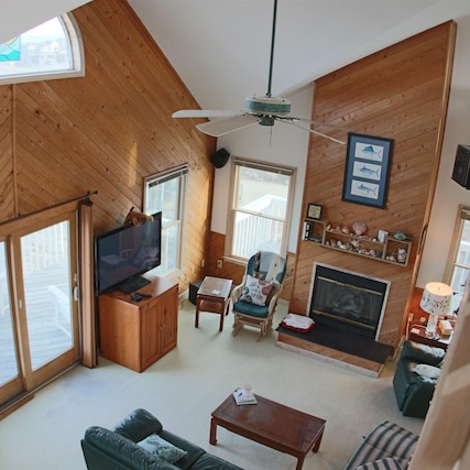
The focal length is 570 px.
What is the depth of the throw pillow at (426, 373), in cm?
603.9
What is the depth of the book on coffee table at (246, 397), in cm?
560.5
